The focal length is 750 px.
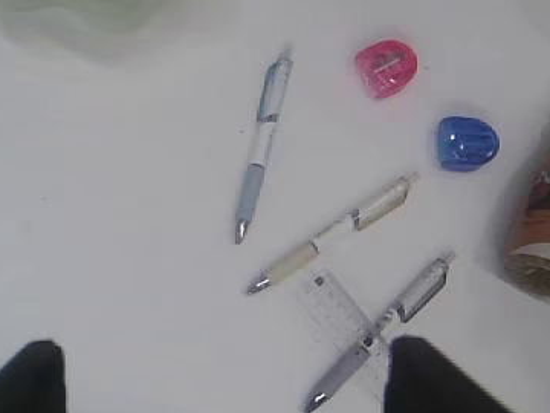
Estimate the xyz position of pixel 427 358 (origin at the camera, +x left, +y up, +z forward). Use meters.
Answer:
(-0.022, -0.022, 0.111)

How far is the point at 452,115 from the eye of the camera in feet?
1.83

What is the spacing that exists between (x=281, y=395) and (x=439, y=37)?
0.29 meters

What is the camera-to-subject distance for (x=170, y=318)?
0.47 meters

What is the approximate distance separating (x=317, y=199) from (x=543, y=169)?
0.15m

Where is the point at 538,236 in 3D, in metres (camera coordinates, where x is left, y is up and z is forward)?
(-0.165, -0.019, 0.492)

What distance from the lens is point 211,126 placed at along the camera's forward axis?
0.52 metres

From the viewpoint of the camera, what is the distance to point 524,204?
0.52m

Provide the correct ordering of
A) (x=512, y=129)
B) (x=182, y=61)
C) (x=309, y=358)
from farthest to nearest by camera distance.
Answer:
(x=512, y=129)
(x=182, y=61)
(x=309, y=358)

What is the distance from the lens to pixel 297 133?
526mm

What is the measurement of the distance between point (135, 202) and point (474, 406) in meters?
0.41

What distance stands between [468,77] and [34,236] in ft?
1.08

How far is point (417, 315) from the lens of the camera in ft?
1.67

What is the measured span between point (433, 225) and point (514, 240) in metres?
0.05

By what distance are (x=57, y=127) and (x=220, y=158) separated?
0.11 meters

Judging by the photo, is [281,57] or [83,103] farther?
[281,57]

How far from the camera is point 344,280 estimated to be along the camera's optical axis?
50.6 centimetres

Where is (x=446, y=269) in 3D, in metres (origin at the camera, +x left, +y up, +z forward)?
(-0.114, -0.042, 0.517)

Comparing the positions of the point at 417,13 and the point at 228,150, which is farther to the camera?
the point at 417,13

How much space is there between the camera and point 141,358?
1.524ft

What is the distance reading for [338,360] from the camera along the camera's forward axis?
1.607 ft

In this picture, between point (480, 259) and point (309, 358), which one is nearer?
point (309, 358)

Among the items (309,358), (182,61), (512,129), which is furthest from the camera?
(512,129)
